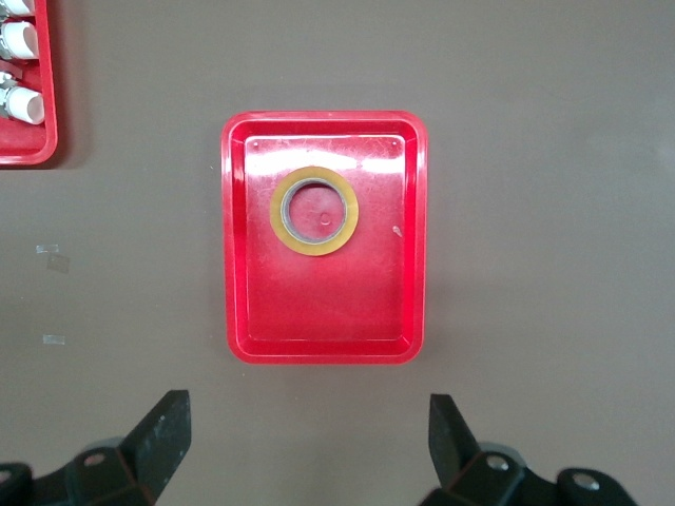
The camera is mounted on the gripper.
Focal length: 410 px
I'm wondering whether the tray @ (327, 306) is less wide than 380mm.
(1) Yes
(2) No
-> (1) Yes
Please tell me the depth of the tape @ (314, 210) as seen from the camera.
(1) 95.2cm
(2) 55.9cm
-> (2) 55.9cm
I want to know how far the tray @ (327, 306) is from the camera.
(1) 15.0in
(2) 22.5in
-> (2) 22.5in
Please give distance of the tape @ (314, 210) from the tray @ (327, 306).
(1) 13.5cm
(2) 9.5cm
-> (1) 13.5cm
